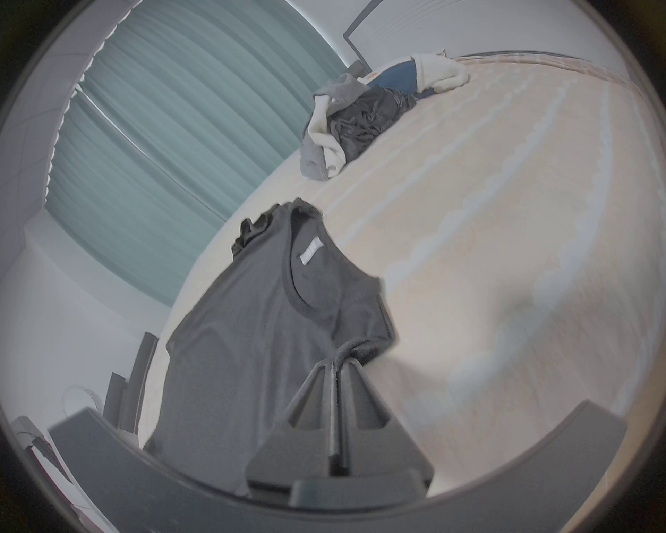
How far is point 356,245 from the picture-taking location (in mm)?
167

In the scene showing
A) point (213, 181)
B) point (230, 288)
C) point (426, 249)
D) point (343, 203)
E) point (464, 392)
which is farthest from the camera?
point (213, 181)

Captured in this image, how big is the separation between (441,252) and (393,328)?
2.32 inches

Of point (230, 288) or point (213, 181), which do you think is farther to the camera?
point (213, 181)

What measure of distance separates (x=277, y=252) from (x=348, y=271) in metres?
0.146

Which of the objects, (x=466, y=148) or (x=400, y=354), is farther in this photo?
(x=466, y=148)

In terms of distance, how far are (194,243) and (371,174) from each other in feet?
6.393

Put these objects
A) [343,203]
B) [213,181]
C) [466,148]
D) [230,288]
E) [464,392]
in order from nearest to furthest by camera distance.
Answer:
[464,392] < [466,148] < [343,203] < [230,288] < [213,181]

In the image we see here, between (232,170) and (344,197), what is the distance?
153.9cm

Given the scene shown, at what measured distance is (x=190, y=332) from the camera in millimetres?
352

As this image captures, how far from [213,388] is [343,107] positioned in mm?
486

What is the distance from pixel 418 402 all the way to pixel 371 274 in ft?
0.295

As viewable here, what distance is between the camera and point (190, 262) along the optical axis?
5.362ft

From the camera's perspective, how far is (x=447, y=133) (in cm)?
17.2

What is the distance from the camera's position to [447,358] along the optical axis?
0.245ft

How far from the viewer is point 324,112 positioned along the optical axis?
0.251 meters

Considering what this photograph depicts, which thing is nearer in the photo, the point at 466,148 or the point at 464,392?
the point at 464,392

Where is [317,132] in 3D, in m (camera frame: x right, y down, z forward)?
(-0.027, -0.239, 0.273)

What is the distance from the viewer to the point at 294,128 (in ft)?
4.045

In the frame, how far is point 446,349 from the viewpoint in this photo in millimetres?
78

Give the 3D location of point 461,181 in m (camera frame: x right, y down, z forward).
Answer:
(0.111, -0.073, 0.125)

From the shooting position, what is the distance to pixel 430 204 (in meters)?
0.135

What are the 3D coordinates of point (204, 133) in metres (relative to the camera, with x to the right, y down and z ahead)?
(-1.031, -1.070, 1.041)
